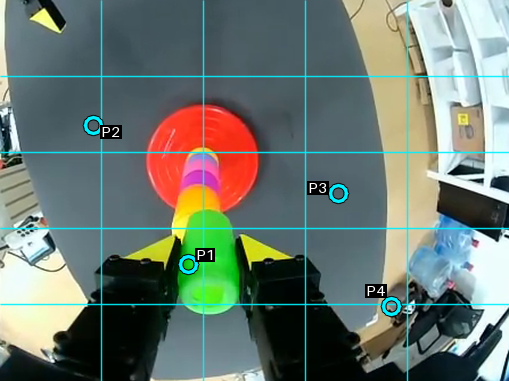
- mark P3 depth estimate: 0.43 metres
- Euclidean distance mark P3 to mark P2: 0.45 metres
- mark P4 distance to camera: 1.57 metres
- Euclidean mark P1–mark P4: 2.10 metres
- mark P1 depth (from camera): 0.09 metres
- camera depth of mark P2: 0.31 metres
